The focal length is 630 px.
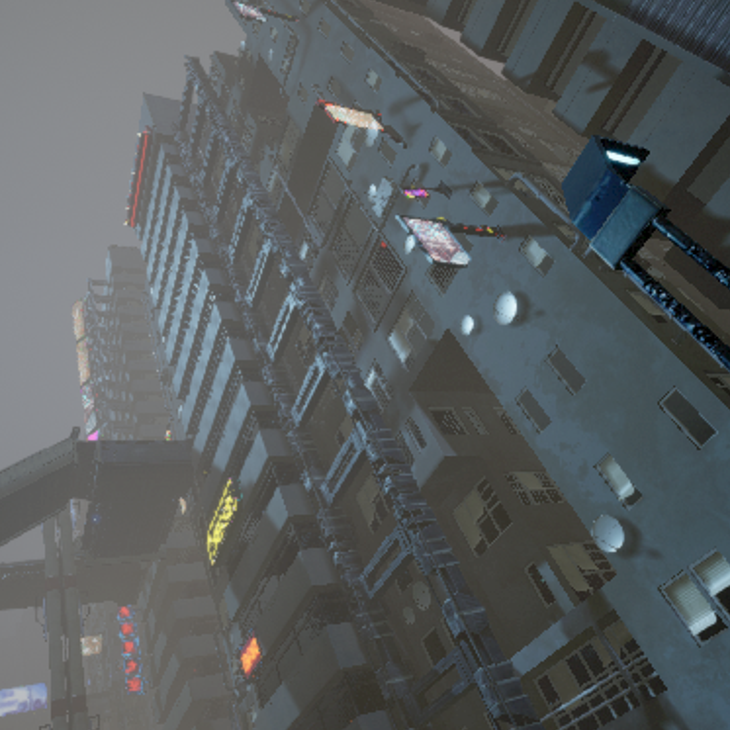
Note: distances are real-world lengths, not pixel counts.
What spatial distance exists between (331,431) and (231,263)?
1203 centimetres

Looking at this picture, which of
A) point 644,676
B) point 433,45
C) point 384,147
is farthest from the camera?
point 433,45

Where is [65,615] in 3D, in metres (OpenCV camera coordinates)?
(-21.77, 18.16, 42.04)

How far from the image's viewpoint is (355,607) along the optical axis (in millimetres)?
22791

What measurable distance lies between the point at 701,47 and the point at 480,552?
1534 centimetres

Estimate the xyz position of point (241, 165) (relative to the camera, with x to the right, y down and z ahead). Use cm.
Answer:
(-675, -1052, 3324)

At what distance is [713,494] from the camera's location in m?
13.8

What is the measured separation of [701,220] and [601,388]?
4459mm

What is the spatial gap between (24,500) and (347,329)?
20.6 metres

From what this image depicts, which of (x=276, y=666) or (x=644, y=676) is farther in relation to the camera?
(x=276, y=666)

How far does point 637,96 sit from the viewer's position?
18134 mm

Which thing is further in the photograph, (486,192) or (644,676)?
(486,192)

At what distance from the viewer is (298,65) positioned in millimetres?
31657

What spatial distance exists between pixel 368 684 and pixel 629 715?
8724 millimetres

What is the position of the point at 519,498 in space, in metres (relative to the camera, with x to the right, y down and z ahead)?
(4.90, 4.42, 21.12)

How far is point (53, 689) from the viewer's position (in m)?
38.3

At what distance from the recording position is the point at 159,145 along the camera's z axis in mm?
45290

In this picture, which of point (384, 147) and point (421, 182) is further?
point (384, 147)

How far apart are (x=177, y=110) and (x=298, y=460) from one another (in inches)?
1374

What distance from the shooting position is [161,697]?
157ft

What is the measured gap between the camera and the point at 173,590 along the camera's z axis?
47.4 metres

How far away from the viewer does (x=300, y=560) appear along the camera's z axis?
23005mm

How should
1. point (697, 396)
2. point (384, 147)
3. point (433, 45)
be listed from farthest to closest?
point (433, 45), point (384, 147), point (697, 396)
